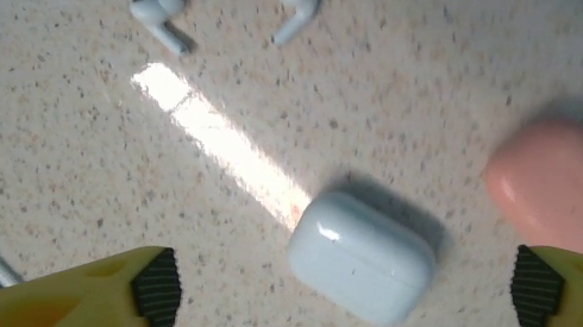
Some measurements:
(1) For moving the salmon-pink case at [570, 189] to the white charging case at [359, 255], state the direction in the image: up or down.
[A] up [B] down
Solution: B
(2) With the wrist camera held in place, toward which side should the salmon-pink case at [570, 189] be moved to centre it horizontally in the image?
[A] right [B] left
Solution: B
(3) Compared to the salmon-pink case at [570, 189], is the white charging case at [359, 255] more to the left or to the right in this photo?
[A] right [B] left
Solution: B
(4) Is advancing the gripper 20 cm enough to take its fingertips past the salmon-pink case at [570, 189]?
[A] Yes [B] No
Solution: A
